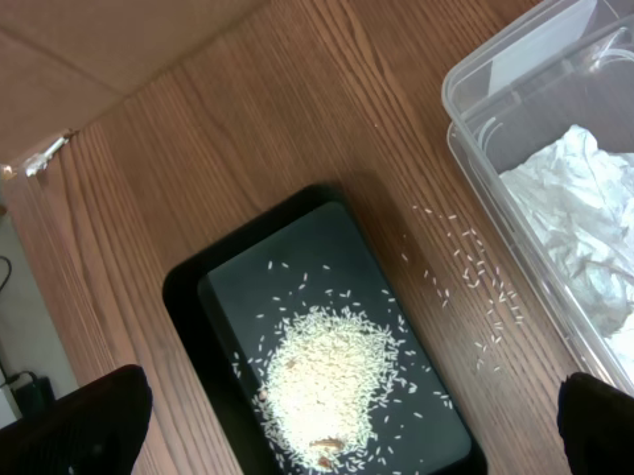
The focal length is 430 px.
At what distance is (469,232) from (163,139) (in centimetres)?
31.7

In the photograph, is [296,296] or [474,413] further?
[296,296]

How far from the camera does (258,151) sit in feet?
1.379

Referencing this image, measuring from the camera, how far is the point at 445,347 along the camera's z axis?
1.172 ft

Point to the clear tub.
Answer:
(501, 66)

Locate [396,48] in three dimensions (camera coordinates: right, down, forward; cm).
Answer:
(7.3, -17.3, 38.5)

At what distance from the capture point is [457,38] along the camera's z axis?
1.211ft

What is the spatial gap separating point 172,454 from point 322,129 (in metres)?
0.346

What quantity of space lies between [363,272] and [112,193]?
0.914ft

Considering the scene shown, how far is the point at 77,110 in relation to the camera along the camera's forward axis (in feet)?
1.493

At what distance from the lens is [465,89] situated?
0.942 ft

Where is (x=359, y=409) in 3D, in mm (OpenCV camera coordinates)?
(38, 151, 373)

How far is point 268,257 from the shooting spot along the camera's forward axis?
1.333 ft

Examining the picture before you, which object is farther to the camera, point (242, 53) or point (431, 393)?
point (242, 53)

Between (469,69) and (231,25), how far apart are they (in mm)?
268

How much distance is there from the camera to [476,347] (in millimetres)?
350

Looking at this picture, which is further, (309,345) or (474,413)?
(309,345)

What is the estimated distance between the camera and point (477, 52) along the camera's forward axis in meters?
0.262
